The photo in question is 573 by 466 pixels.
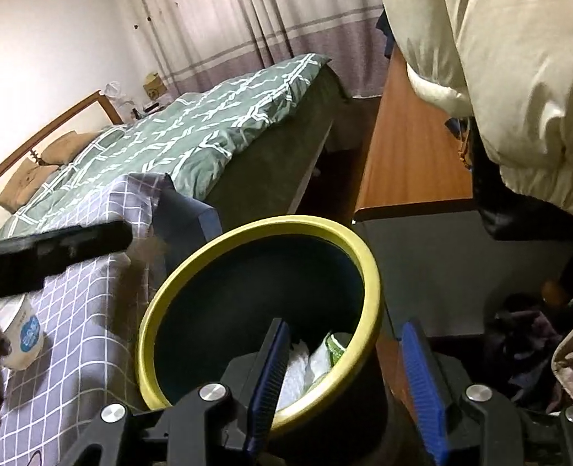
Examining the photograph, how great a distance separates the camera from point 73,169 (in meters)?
1.98

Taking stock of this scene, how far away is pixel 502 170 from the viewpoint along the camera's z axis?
146 millimetres

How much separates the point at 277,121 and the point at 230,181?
1.232ft

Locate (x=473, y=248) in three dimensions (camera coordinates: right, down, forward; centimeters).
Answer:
(30.4, 2.5, 49.6)

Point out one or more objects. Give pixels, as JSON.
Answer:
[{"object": "green wrapper", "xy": [334, 345]}]

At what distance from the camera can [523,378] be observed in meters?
0.40

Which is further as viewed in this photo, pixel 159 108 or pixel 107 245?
pixel 159 108

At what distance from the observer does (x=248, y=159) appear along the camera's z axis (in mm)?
1106

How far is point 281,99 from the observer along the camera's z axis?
1335mm

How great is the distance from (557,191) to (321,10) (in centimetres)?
280.6

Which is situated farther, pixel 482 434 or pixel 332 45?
pixel 332 45

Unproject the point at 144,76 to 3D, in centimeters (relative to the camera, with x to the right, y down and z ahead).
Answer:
(-158.4, -165.2, 314.8)

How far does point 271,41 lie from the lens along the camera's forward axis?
2.58 metres

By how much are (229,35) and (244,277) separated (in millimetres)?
2947

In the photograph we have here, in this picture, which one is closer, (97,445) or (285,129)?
(97,445)

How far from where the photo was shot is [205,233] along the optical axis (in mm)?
633

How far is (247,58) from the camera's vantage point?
8.983 ft

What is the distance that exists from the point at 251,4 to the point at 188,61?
0.85 m
